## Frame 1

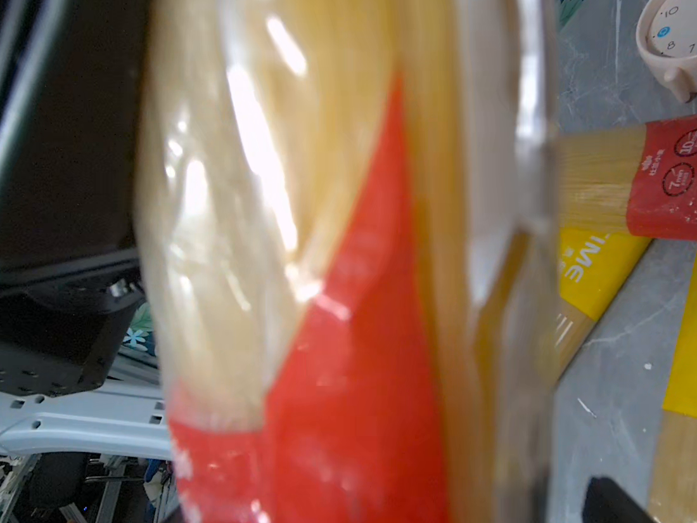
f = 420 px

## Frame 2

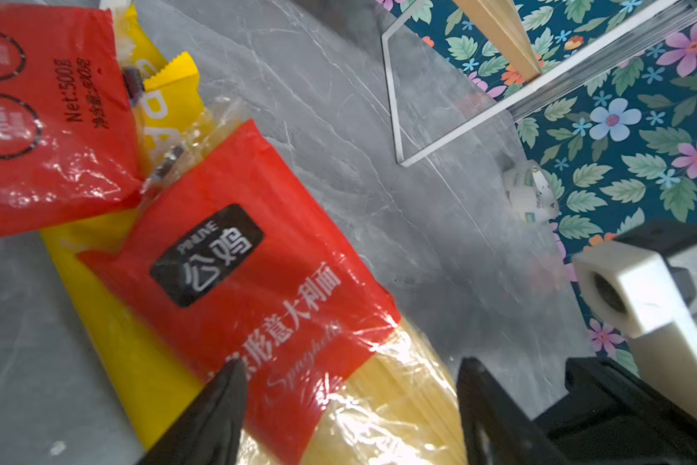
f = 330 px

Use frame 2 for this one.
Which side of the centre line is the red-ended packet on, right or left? Left.
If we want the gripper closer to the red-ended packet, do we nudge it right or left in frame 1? Right.
